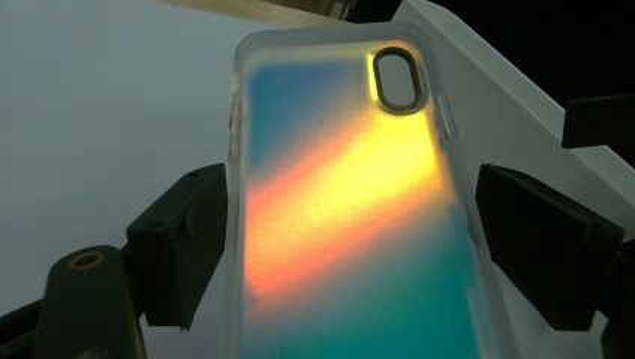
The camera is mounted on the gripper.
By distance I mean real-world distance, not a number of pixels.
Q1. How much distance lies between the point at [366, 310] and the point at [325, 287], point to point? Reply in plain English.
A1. The distance is about 1.0 cm.

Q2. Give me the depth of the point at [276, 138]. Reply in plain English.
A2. Around 9.6 cm.

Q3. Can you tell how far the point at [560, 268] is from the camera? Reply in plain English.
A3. Approximately 7.2 cm.

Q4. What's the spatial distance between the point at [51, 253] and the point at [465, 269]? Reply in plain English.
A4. I'd say 15.7 cm.

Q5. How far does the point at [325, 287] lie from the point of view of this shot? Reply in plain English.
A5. The depth is 7.5 cm.

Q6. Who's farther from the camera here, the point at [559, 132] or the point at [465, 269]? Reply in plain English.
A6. That's the point at [559, 132].

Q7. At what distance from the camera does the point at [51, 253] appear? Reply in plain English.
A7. Estimated at 13.4 cm.

